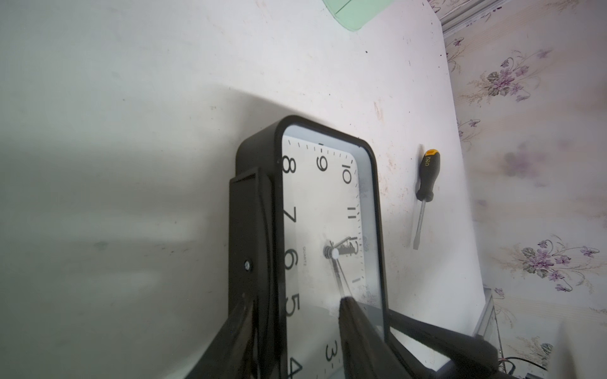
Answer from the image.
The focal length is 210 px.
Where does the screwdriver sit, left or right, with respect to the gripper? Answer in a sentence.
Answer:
The side of the gripper that the screwdriver is on is the right.
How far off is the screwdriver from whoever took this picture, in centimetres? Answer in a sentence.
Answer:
The estimated depth of the screwdriver from the camera is 32.7 cm.
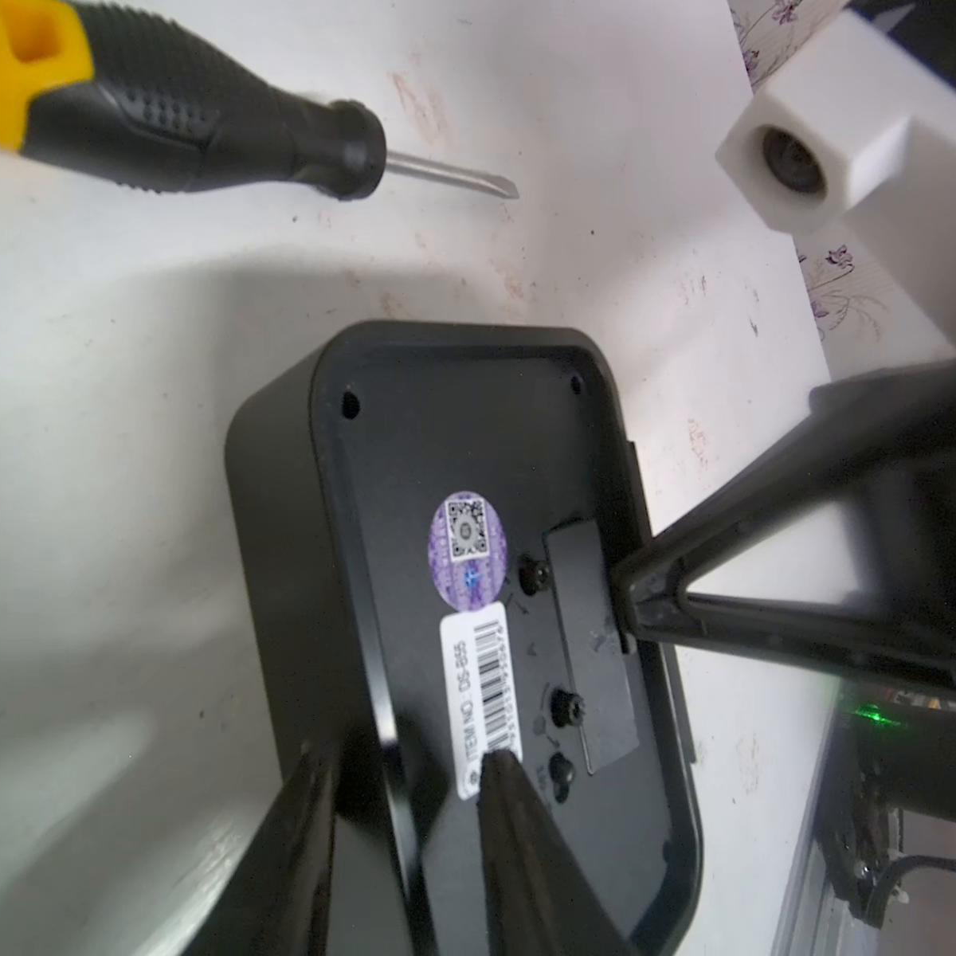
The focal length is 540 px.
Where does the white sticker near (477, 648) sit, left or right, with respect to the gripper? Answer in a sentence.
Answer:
The side of the gripper that the white sticker near (477, 648) is on is the right.
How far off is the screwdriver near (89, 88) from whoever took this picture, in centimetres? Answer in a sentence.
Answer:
The estimated depth of the screwdriver from the camera is 8.5 cm.
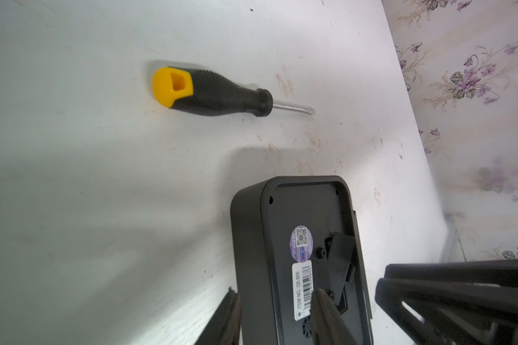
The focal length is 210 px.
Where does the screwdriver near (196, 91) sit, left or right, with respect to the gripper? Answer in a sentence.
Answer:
The side of the gripper that the screwdriver is on is the left.
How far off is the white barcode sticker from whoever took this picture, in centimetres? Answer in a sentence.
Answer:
The estimated depth of the white barcode sticker from the camera is 13.4 cm.
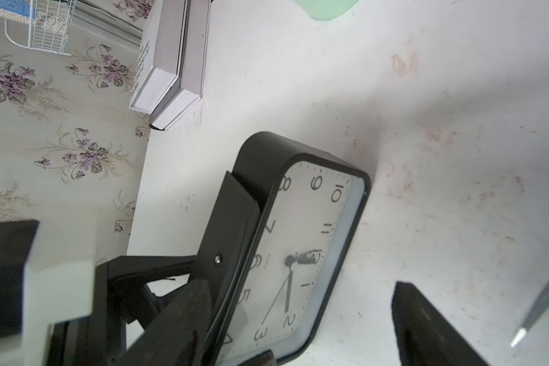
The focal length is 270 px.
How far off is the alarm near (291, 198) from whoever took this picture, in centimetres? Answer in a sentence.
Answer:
The estimated depth of the alarm near (291, 198) from the camera is 15.7 cm.
